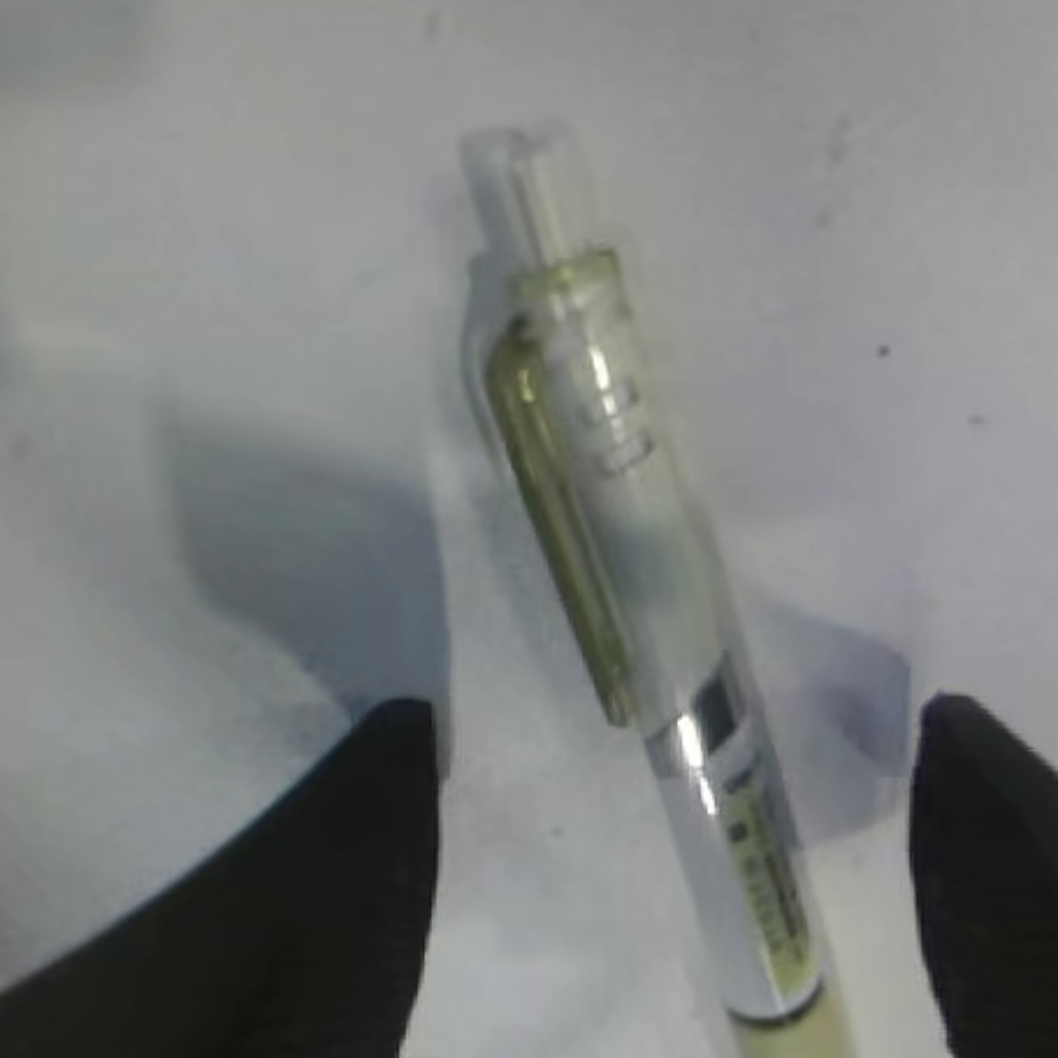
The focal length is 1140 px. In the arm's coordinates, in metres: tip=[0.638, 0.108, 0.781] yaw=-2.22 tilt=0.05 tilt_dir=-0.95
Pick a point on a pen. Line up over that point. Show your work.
Pen: pixel (641, 634)
Spot straight below the gripper: (675, 780)
Offset right in the picture ≈ -0.003 m
Offset up in the picture ≈ 0.019 m
Picture right, in the arm's axes = (cos(yaw), sin(yaw)) = (cos(-2.22), sin(-2.22)) = (-0.605, -0.797)
Picture up, in the arm's axes = (-sin(yaw), cos(yaw)) = (0.797, -0.605)
Move = offset right × picture right + offset up × picture up = -0.003 × (-0.605, -0.797) + 0.019 × (0.797, -0.605) = (0.017, -0.009) m
Target = tip + move = (0.638, 0.108) + (0.017, -0.009) = (0.655, 0.099) m
Distance to move = √(0.017² + (-0.009)²) = 0.019 m
Lined up to begin with (within 0.02 m)? 0.019 < 0.02, so yes
